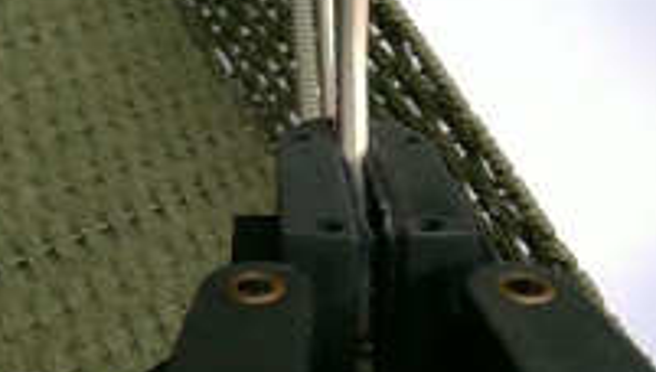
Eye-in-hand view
(1) How much distance separates the camera from the surface at (x=520, y=354)? Measure in cm.
Solution: 6.7 centimeters.
(2) How much distance separates the camera from the surface at (x=40, y=1)? Measure in cm.
Solution: 33.0 centimeters.
(3) How much distance separates the camera from the surface at (x=24, y=262)? Measure in cm.
Solution: 27.4 centimeters.
(4) How much distance separates the camera from the surface at (x=357, y=109)? Measure in cm.
Solution: 11.2 centimeters.
(5) How much distance separates the camera from the surface at (x=272, y=363)? Measure in cm.
Solution: 6.5 centimeters.
